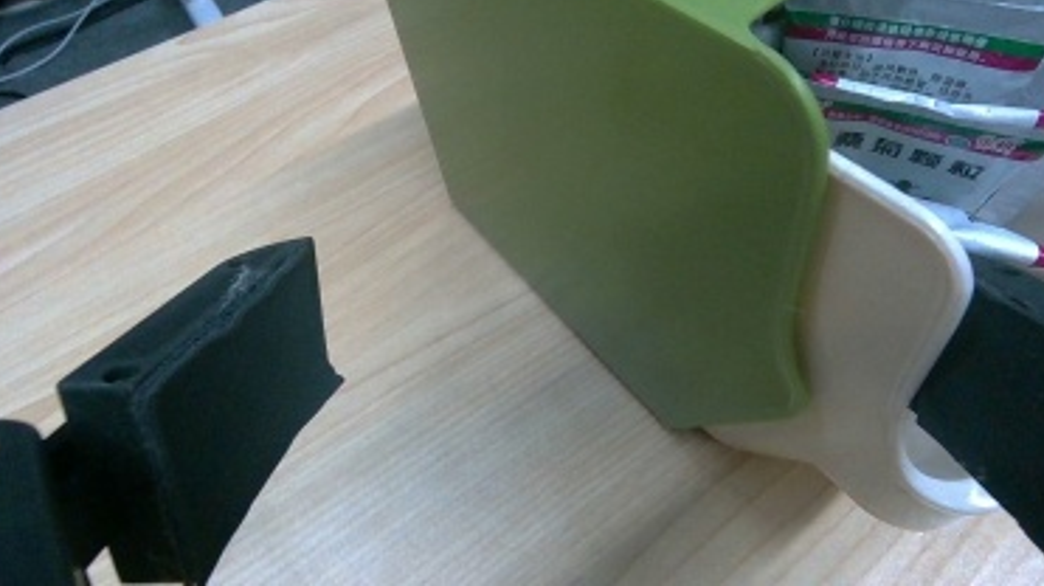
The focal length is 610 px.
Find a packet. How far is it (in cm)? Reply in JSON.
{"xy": [972, 156], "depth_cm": 13.4}
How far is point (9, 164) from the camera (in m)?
0.28
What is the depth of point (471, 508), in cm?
16.9
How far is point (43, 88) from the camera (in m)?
1.43
